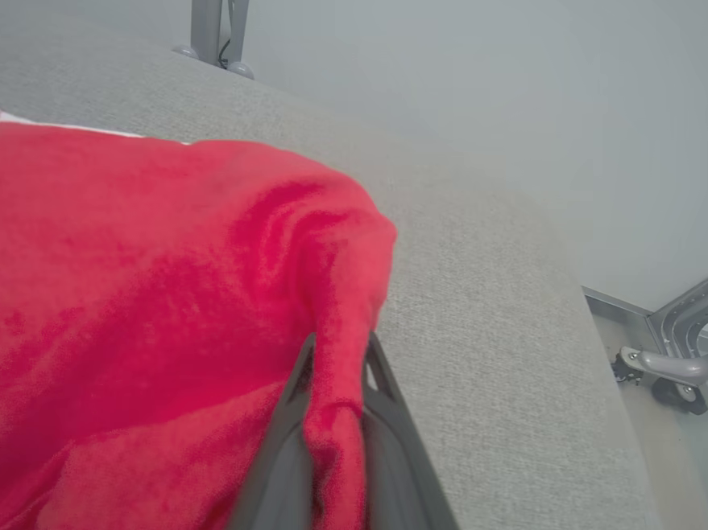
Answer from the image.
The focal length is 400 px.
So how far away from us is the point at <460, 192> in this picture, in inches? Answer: I'd estimate 12.5 in.
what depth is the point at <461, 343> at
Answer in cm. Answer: Somewhere near 20.4 cm.
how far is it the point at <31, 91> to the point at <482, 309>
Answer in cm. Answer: Around 27.2 cm.
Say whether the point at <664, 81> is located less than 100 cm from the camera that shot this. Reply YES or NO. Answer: YES
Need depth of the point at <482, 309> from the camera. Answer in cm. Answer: Roughly 23.0 cm.
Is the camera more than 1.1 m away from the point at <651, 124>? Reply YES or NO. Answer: NO
